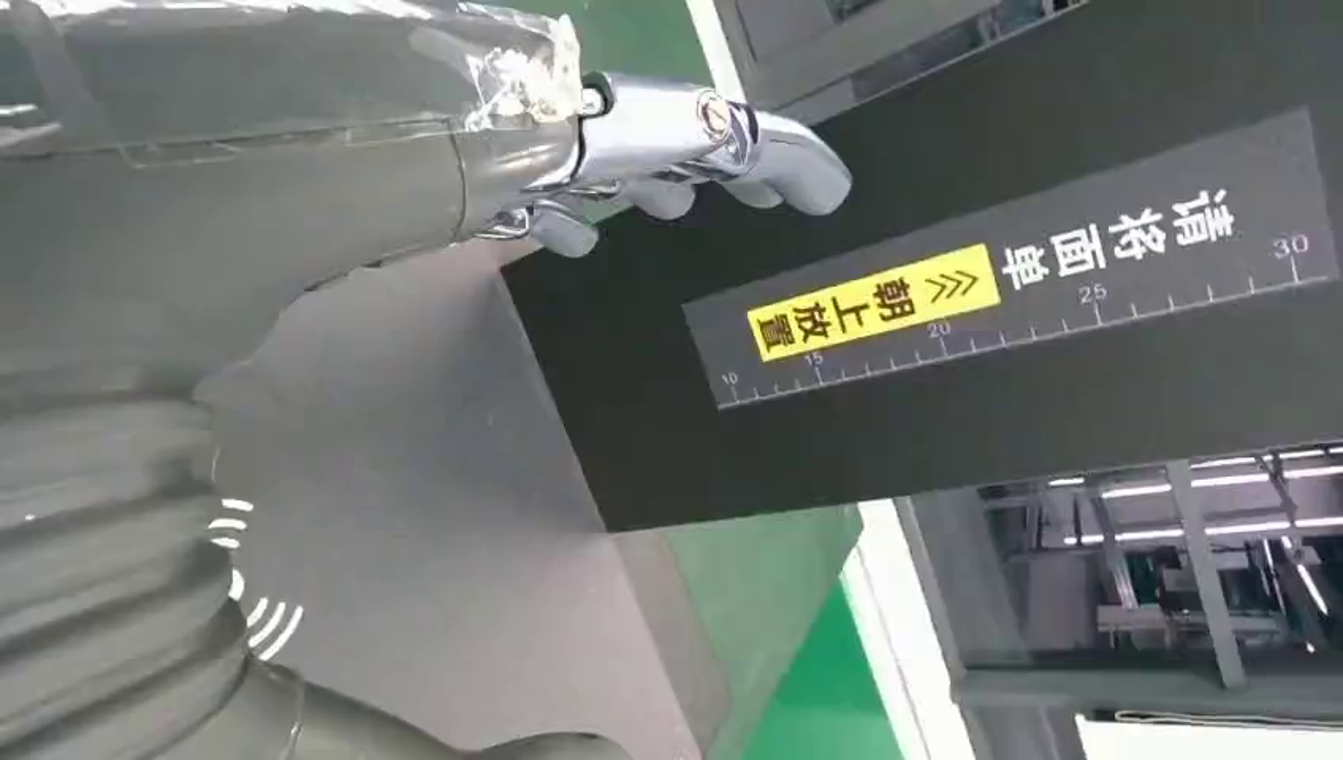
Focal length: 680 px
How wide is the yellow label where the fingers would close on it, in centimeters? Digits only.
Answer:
2.1
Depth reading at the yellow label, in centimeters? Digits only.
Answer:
24.0
